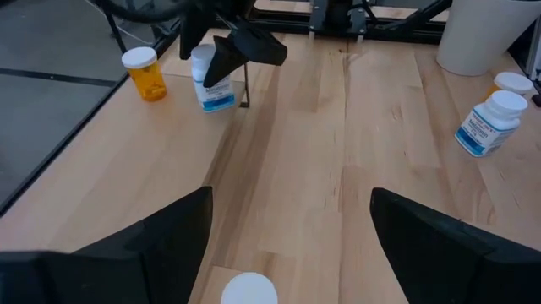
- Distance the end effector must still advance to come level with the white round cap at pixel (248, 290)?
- 73 millimetres
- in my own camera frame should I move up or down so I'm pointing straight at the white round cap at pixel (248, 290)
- Down
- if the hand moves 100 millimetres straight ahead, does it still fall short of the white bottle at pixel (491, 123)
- Yes
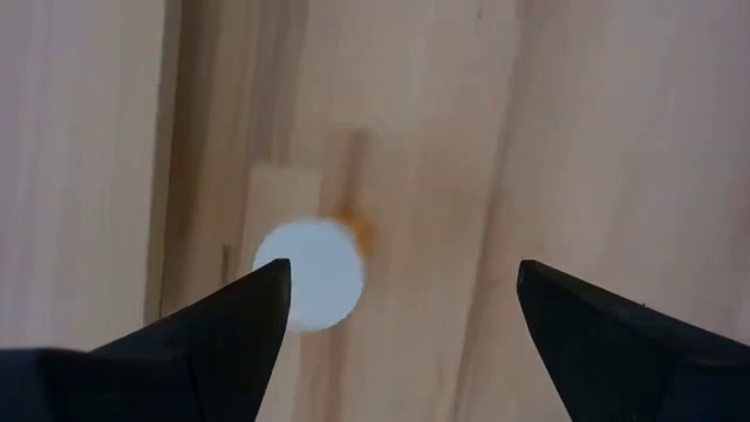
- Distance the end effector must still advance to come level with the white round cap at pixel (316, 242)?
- 41 millimetres
